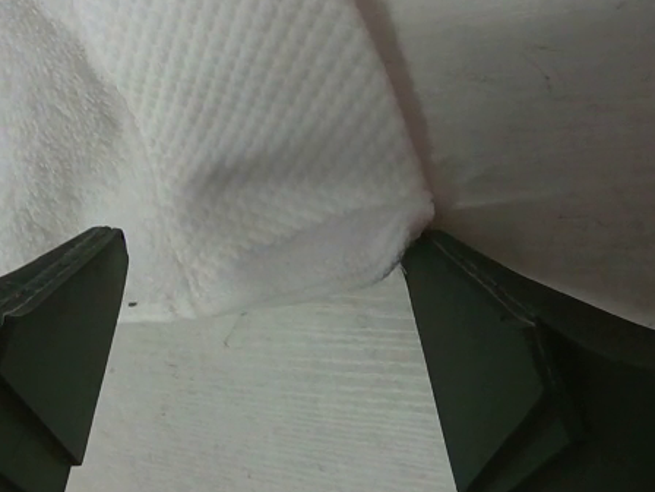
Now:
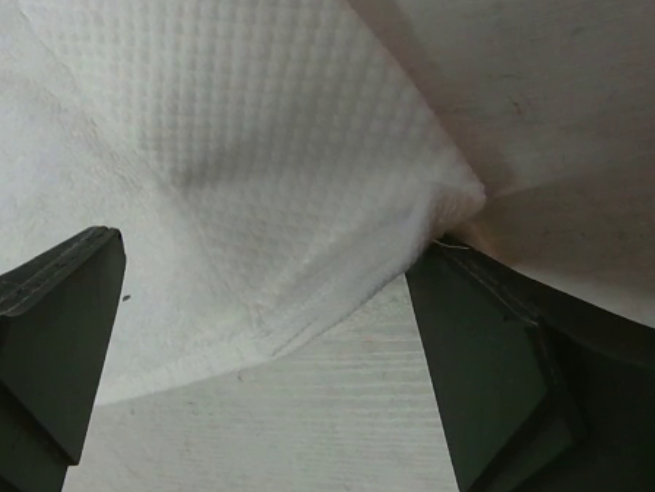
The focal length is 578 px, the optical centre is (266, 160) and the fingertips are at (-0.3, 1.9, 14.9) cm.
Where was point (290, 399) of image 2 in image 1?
[274, 369]
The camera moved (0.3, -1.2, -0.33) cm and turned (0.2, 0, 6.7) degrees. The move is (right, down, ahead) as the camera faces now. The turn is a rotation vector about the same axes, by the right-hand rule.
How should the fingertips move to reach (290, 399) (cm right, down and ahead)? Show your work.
Match in image 1: (274, 369)
Lens distortion: small
With the camera's turn undone = (274, 369) rotated by (-0.2, 0, -6.7) degrees = (298, 369)
Shift in y = 369 - 399 = -30 px
Pixels from centre = 369 - 160 = 209 px
Depth = (focal length · move down - pixels from centre · move ahead) / shift = (578 · (-1.2) - 209 · (-0.33)) / (-30) = (-693.6 - (-68.97)) / (-30) = -624.63 / (-30) = 20.8 cm
Right of the camera = (x - centre x) · depth / focal length = (290 - 266) · 20.8 / 578 = 0.9 cm
Down from the camera = (y - centre y) · depth / focal length = (399 - 160) · 20.8 / 578 = 8.6 cm
Offset = (right, down, depth) - fingertips = (0.9, 8.6, 20.8) - (-0.3, 1.9, 14.9) = (1.2, 6.7, 5.9) cm
Between the fingers? no
